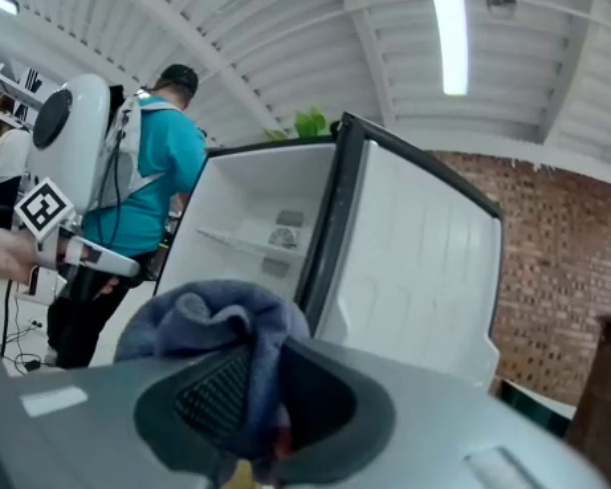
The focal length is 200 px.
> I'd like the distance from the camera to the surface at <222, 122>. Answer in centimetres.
274.3 centimetres
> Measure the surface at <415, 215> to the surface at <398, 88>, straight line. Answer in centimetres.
212.2 centimetres
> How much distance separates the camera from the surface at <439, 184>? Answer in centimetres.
32.2 centimetres
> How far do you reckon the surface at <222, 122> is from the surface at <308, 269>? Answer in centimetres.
347.7 centimetres
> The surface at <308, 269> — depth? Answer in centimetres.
23.7 centimetres
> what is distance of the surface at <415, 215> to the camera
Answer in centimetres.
29.7 centimetres
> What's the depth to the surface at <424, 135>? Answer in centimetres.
185.3 centimetres
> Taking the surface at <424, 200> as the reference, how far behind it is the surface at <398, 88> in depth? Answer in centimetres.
131.6 centimetres
